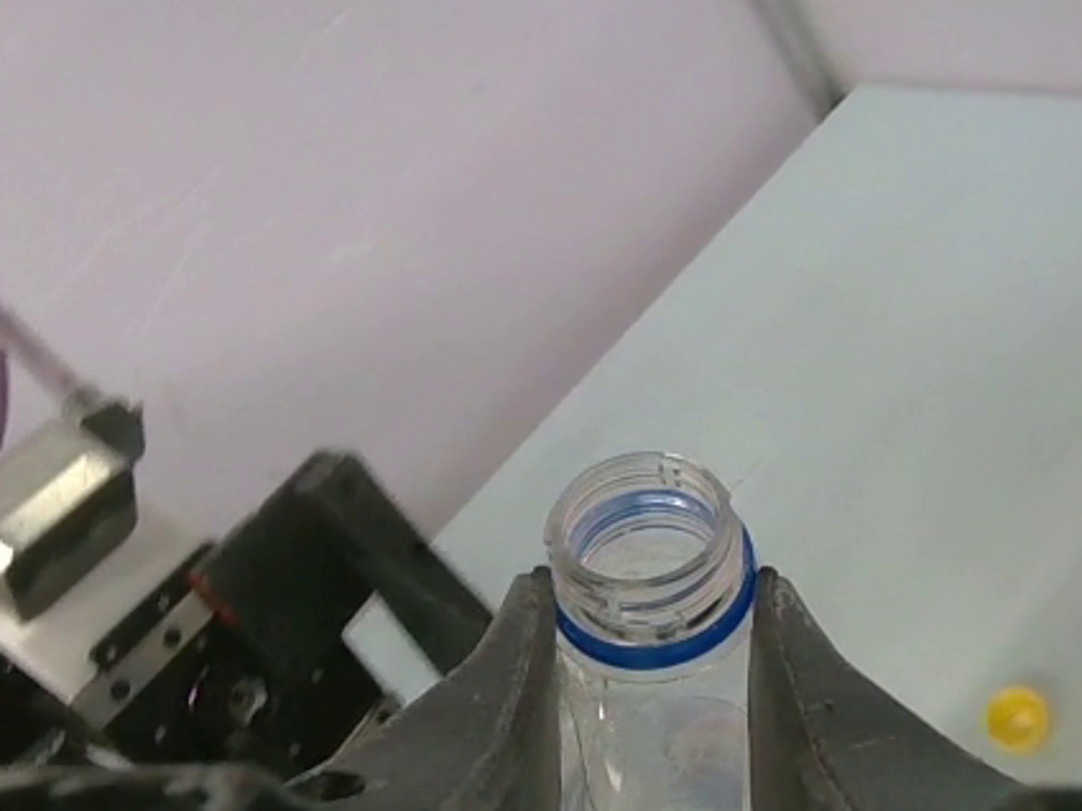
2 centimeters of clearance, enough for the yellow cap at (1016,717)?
No.
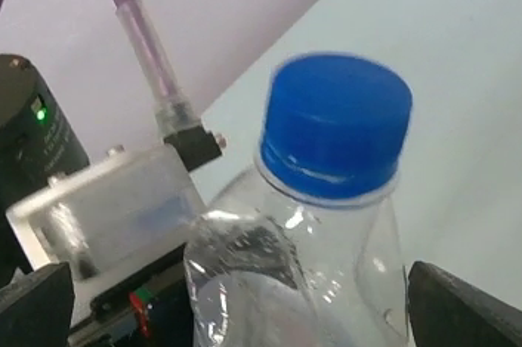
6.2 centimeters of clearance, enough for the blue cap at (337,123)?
Yes.
